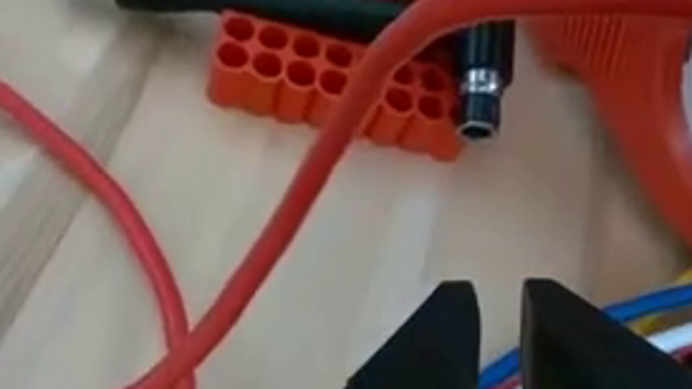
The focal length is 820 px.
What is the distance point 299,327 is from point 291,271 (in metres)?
0.013

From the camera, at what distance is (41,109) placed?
0.600 feet

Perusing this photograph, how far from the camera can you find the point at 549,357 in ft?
0.272

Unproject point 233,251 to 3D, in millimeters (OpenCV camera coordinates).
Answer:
(-24, 12, 177)

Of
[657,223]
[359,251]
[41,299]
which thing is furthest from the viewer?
[657,223]

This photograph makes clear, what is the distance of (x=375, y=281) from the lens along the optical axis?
0.182 m

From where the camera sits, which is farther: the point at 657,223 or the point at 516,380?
the point at 657,223

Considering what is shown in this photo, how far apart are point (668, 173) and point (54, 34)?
15.0 centimetres

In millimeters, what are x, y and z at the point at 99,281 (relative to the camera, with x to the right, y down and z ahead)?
(-49, 17, 167)

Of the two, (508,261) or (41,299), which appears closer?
(41,299)

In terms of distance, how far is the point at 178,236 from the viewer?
176 mm

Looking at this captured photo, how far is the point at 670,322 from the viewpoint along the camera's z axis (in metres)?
0.193

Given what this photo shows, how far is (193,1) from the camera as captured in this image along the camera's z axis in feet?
0.626

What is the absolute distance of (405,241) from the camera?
189 millimetres

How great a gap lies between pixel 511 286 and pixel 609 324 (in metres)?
0.104

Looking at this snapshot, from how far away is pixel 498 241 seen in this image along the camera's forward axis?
0.196m

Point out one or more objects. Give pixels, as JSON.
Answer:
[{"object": "orange bit holder", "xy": [334, 74]}]

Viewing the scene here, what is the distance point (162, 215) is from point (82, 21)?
5.5 centimetres
